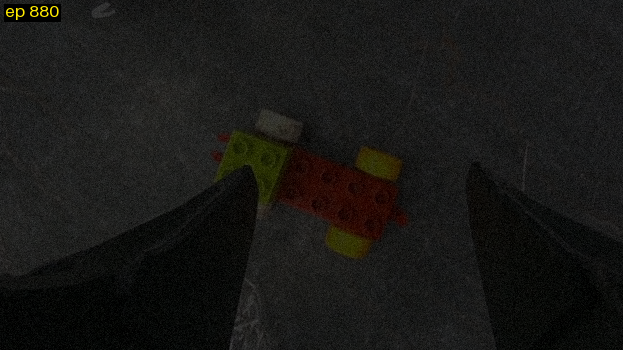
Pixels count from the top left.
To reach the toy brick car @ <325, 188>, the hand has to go left.
